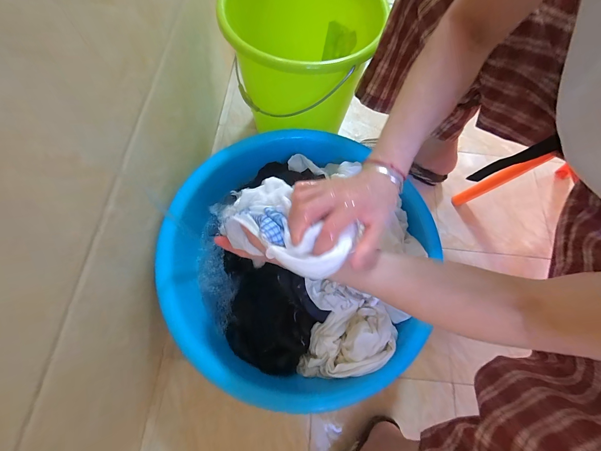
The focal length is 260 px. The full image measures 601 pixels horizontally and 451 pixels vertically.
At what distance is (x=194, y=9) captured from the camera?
525 mm

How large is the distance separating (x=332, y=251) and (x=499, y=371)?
0.279m

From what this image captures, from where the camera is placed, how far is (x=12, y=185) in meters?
0.224

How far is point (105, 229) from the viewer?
0.344m

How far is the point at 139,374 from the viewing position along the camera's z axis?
48.8 cm

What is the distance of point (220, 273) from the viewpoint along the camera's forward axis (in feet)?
1.730

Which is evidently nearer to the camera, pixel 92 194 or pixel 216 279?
pixel 92 194

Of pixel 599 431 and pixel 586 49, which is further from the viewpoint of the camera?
pixel 599 431

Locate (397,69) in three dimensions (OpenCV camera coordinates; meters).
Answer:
(0.180, -0.289, 0.481)

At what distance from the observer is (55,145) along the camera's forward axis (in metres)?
0.261

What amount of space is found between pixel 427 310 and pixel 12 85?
0.441 metres

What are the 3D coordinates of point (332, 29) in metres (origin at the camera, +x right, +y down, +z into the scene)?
(0.077, -0.476, 0.632)

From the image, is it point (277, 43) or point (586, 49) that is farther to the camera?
point (277, 43)

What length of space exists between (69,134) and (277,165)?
1.239 feet

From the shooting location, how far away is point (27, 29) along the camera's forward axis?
0.748 feet

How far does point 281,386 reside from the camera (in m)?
0.412

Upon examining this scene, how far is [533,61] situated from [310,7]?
482mm

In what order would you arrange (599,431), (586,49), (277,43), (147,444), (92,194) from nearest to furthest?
(586,49) → (599,431) → (92,194) → (147,444) → (277,43)

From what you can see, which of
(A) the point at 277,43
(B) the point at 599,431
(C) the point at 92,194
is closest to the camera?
(B) the point at 599,431

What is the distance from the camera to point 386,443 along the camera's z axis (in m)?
0.443

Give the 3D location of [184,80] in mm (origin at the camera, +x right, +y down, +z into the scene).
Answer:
(-241, -301, 541)

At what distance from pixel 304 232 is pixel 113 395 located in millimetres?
442

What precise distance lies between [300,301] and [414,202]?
29.0cm
